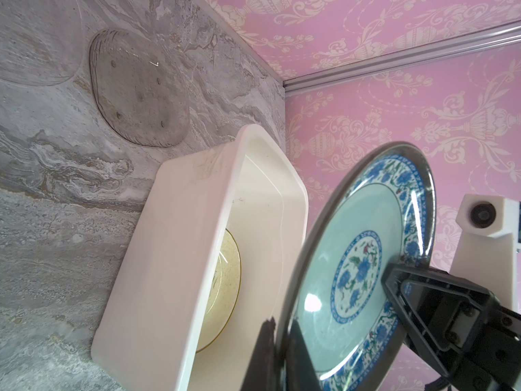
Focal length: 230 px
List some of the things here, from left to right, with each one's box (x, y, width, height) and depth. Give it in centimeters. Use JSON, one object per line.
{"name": "clear glass plate", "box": [89, 30, 101, 117], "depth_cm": 34.3}
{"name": "yellow plate", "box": [196, 230, 45, 122], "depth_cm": 39.6}

